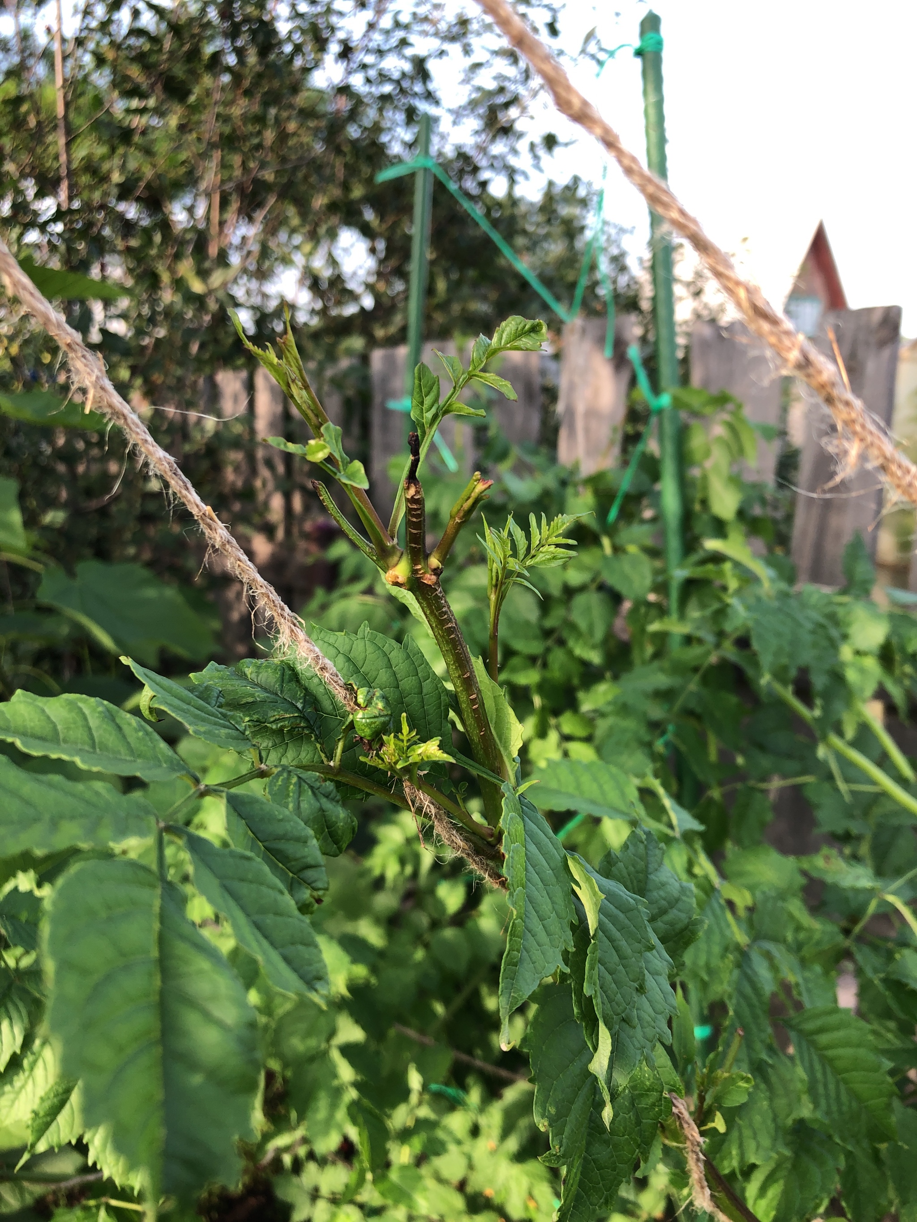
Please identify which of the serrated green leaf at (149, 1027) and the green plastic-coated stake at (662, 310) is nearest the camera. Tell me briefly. The serrated green leaf, by the look of it.
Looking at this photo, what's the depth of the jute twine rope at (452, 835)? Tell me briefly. 293 mm.
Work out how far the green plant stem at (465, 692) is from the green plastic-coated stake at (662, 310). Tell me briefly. That's roughly 576 mm.
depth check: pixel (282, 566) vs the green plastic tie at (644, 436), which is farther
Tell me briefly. Farther: pixel (282, 566)
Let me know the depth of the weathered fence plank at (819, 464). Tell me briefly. It's about 1047 mm away.
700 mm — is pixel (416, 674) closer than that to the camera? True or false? true
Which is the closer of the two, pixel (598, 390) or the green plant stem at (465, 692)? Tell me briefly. It's the green plant stem at (465, 692).
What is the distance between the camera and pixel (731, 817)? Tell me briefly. Approximately 735 mm.
